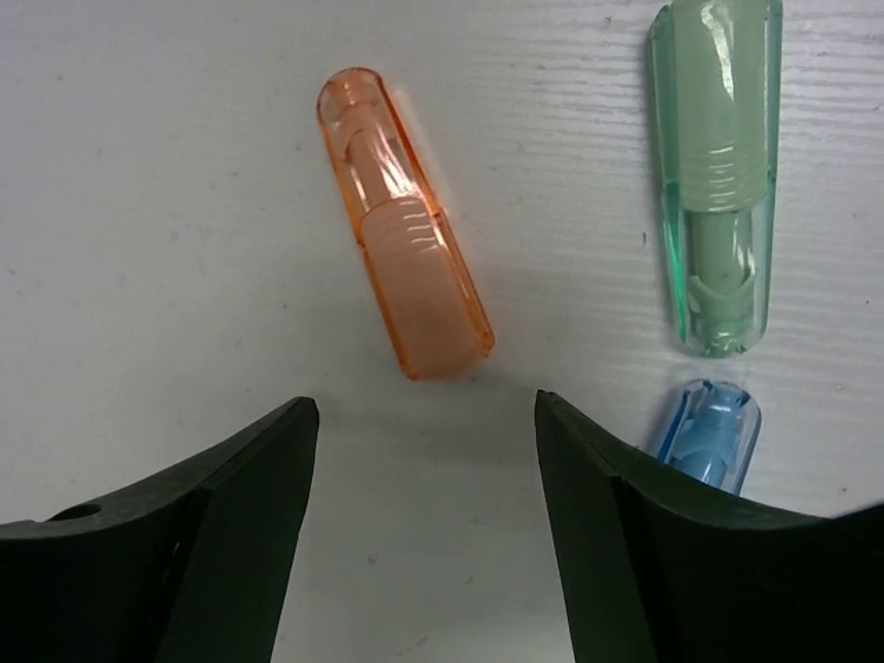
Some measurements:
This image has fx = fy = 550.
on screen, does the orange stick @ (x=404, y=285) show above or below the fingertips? Above.
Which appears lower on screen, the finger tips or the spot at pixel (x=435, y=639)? The spot at pixel (x=435, y=639).
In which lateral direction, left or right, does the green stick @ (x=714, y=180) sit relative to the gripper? Right.
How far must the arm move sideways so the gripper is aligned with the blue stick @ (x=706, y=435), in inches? Right by 2.8 inches.
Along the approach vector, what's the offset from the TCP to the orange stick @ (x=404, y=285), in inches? Approximately 0.8 inches.
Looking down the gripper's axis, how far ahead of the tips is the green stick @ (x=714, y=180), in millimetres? Approximately 25 millimetres.
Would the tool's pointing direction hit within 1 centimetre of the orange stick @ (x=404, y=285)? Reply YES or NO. NO.
